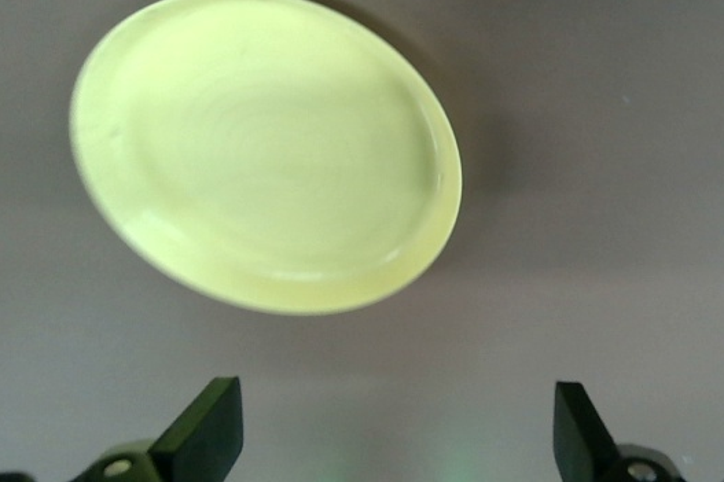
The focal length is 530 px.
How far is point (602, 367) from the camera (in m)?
0.368
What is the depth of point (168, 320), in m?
0.351
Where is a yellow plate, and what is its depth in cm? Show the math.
Pixel: (261, 147)
Endpoints: (86, 61), (445, 240)
Apparent size = sqrt((445 - 86)**2 + (240 - 61)**2) = 401 px
Physical size ~ 18.6 cm
Distance = focal length * physical size / apparent size = 530 * 18.6 / 401 = 24.6 cm
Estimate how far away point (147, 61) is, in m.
0.239
